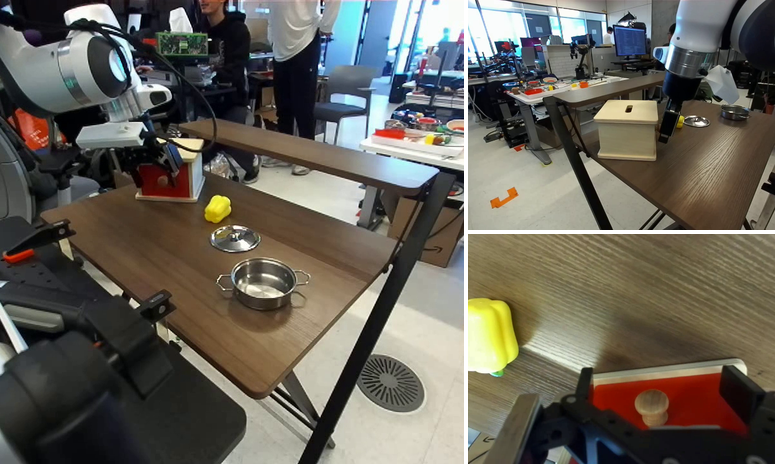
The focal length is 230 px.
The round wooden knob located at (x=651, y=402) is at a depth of 6.3 inches.
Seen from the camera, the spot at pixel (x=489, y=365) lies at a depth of 7.5 inches.
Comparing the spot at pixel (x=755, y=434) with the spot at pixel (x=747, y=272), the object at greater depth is the spot at pixel (x=747, y=272).
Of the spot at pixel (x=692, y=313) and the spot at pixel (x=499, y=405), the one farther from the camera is the spot at pixel (x=499, y=405).
